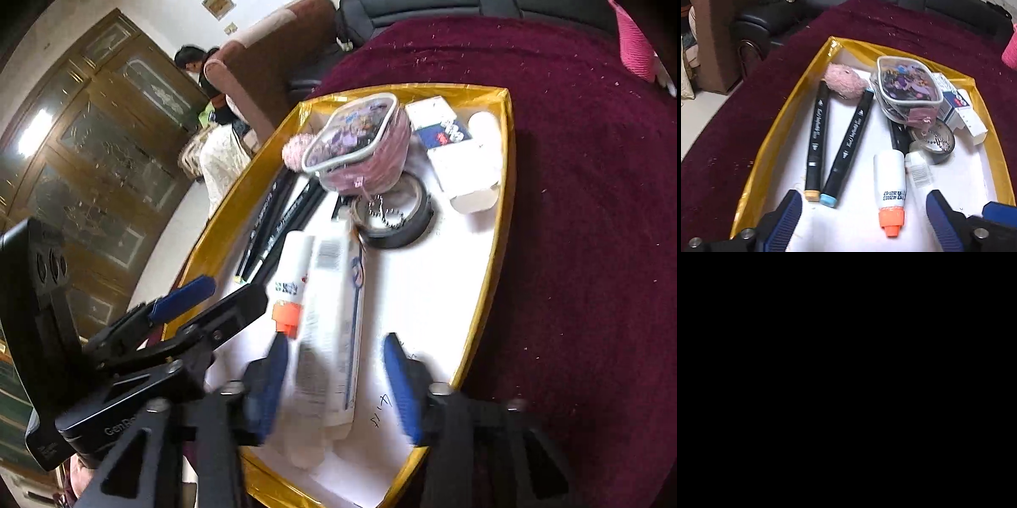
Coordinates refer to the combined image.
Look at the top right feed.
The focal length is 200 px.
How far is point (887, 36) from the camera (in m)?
0.382
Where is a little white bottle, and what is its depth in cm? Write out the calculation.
Pixel: (889, 179)
Opposite edges: (874, 194), (906, 192)
Size in the image = sqrt((906 - 874)^2 + (194 - 192)^2) = 32 px
Physical size: about 2.5 cm
Depth = focal length * physical size / size in the image = 200 * 2.5 / 32 = 15.6 cm
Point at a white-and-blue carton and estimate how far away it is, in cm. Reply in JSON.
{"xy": [961, 109], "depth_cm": 21.4}
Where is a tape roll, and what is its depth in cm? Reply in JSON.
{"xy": [932, 143], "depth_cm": 19.5}
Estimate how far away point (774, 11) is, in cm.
96.3
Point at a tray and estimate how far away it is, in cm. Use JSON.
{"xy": [758, 160], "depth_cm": 12.3}
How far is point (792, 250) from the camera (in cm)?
12.8
